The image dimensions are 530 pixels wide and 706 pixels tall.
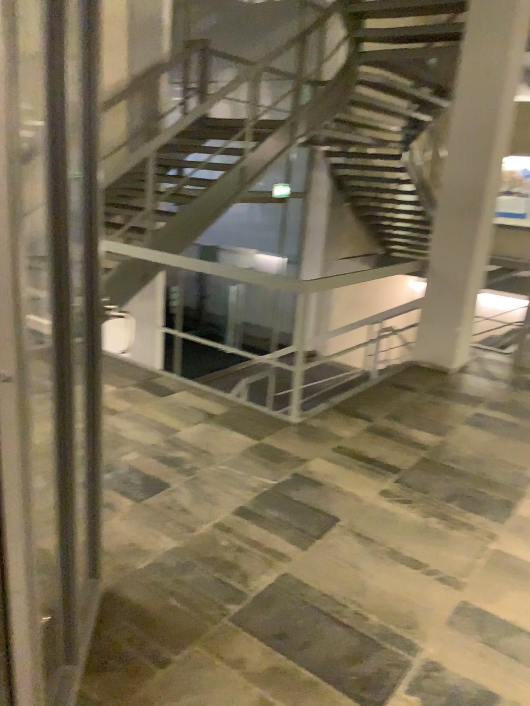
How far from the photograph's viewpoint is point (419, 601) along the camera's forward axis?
85.7 inches

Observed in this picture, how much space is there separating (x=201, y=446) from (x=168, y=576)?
1.11 metres

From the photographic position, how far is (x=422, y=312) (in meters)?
4.89

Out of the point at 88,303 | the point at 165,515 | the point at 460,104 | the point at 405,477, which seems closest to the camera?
the point at 88,303

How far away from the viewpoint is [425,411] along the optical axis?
4.06m

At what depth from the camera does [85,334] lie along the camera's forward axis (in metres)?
1.48

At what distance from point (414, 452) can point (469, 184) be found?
7.78 ft

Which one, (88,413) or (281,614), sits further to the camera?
(281,614)

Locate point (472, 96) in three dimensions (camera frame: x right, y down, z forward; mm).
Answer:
(1571, -1880, 4434)

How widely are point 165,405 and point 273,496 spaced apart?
119cm

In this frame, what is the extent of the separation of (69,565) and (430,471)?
7.36ft

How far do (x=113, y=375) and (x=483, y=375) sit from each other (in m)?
3.00

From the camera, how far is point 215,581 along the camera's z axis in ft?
7.19

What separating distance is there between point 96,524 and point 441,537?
1527 millimetres

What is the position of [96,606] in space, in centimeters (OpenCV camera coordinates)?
(-56, 88, 197)

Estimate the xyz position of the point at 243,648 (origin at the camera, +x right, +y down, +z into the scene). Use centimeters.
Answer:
(-7, 98, 189)

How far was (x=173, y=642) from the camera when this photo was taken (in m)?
1.89

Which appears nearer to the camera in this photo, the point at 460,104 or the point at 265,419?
the point at 265,419

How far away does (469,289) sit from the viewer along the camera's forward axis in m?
4.90

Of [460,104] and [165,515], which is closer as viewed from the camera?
[165,515]

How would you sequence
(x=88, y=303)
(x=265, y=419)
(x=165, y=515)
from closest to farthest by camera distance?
1. (x=88, y=303)
2. (x=165, y=515)
3. (x=265, y=419)

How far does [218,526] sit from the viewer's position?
255cm

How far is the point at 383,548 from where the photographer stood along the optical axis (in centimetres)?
247
